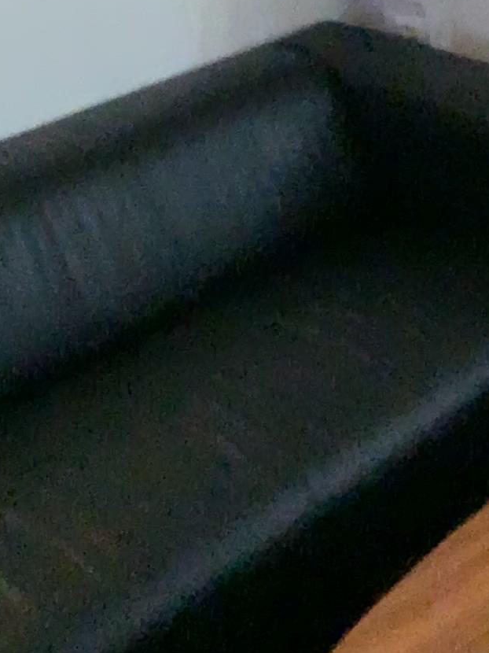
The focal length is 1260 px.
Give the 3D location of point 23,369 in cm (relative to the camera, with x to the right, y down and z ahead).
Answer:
(-34, 6, 201)

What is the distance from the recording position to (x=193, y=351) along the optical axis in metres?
2.02

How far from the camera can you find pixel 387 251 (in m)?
2.25

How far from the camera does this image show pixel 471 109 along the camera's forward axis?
2193 millimetres

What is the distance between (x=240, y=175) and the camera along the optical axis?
2227mm

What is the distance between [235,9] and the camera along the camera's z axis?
2448mm

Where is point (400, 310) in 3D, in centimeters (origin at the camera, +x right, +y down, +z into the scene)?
(25, -3, 204)

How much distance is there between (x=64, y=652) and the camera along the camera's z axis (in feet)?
4.94

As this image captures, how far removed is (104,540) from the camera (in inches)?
64.3

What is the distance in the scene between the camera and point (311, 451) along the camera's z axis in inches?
69.2

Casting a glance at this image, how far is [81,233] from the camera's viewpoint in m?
2.05
